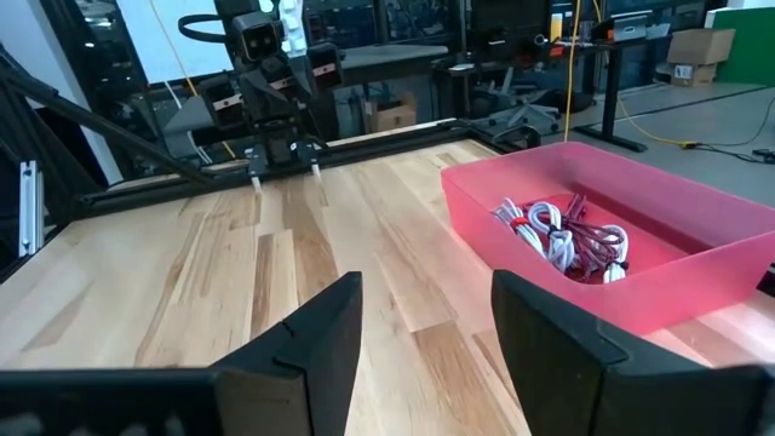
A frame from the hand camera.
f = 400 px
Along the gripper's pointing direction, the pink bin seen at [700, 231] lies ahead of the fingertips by 23.5 cm.
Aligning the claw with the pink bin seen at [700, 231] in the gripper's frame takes 27.0 cm to the right and 8.0 cm down.
